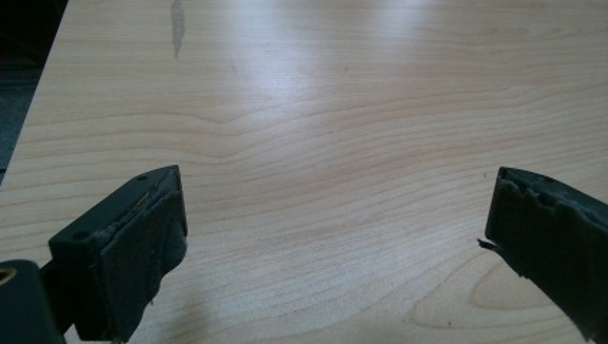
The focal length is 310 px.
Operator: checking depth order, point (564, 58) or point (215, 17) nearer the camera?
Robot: point (215, 17)
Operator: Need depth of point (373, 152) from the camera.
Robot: 167 mm
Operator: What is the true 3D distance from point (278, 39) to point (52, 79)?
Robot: 143 mm
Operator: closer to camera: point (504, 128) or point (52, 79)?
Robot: point (52, 79)
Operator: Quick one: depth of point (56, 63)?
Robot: 175 mm
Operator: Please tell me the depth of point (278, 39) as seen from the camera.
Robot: 231 mm
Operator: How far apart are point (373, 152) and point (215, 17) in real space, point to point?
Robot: 167 mm
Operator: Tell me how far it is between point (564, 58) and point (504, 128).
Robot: 168 mm
